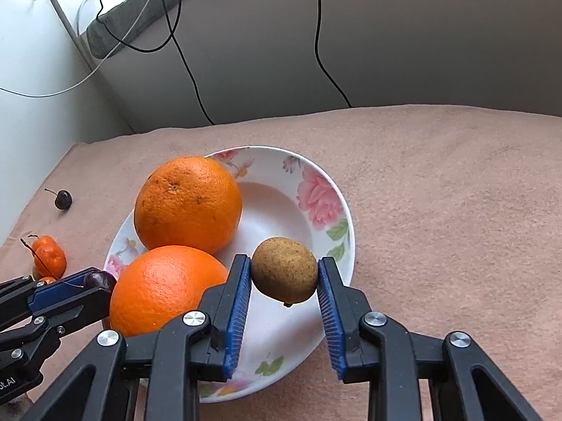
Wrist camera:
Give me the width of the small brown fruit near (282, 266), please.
~2.8 centimetres
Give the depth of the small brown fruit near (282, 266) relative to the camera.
~10.8 centimetres
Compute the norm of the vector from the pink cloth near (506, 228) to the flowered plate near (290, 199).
~14.8 centimetres
